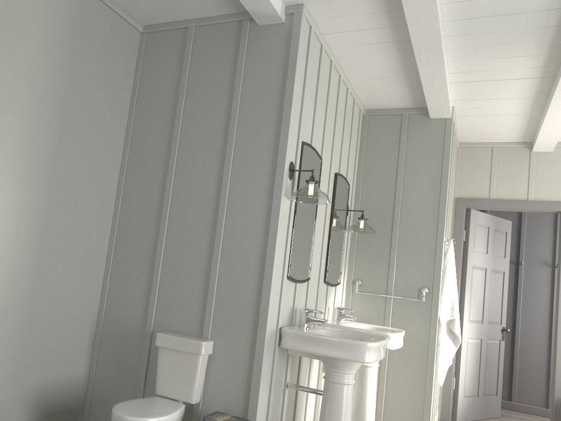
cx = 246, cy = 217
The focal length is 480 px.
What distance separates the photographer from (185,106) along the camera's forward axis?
3100 millimetres

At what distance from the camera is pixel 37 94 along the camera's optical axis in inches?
103

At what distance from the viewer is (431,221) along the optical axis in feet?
13.2

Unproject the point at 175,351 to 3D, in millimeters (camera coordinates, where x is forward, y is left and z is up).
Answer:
(2725, 401, -751)

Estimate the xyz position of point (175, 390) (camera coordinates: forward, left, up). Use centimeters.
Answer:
(270, 40, -96)

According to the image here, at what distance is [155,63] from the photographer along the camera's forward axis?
128 inches

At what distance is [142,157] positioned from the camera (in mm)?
3188

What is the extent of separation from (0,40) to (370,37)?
217 centimetres

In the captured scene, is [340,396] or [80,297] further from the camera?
[80,297]

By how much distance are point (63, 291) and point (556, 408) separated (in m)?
4.29

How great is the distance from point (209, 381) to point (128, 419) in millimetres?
549

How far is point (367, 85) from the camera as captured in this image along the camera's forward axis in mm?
3870

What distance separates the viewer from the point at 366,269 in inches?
166

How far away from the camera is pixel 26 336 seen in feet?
8.66

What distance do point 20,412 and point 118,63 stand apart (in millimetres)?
2170

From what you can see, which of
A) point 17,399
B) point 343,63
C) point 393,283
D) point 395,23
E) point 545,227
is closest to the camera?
point 17,399

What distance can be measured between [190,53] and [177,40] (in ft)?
0.54

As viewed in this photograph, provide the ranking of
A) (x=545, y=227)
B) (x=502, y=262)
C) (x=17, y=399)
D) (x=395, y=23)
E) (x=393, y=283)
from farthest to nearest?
(x=545, y=227), (x=502, y=262), (x=393, y=283), (x=395, y=23), (x=17, y=399)

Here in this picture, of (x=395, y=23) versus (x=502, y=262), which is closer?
(x=395, y=23)

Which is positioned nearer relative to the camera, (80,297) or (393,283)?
(80,297)

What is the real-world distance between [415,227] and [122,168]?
2441 millimetres

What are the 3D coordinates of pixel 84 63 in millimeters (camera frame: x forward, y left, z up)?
(2903, 970, 924)

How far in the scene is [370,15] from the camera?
9.43 ft
